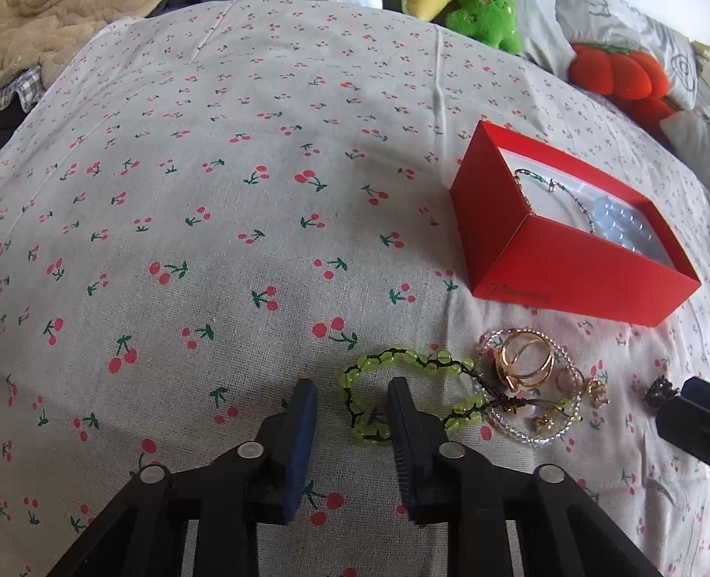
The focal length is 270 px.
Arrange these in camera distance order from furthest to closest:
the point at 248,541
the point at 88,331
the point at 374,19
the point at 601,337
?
1. the point at 374,19
2. the point at 601,337
3. the point at 88,331
4. the point at 248,541

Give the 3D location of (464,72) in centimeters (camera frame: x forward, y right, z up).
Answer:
(31.8, 13.8, 28.4)

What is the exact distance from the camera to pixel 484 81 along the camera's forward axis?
31.7 centimetres

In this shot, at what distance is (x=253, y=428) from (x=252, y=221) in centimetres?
9.8

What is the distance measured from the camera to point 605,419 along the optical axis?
0.427ft

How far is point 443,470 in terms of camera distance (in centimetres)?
7.3

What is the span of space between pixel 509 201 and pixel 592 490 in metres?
0.15

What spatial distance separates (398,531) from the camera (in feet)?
0.30

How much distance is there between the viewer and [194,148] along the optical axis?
17.8cm

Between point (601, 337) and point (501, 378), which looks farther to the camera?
point (601, 337)

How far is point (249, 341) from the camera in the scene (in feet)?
0.41

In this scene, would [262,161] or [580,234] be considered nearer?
[580,234]

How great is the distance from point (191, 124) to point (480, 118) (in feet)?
0.83

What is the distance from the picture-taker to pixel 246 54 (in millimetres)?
278

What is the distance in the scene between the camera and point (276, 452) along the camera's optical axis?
0.08 meters

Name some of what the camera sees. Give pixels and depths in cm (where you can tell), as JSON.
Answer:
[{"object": "green bead bracelet", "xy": [410, 357]}, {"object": "red box", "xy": [577, 266], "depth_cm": 13.3}, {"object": "clear bead bracelet", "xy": [532, 426]}, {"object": "cherry-print cloth", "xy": [221, 221], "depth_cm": 15.0}]

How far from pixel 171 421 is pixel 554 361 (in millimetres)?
179

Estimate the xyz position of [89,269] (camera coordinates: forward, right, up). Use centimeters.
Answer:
(12.3, -13.4, 1.4)
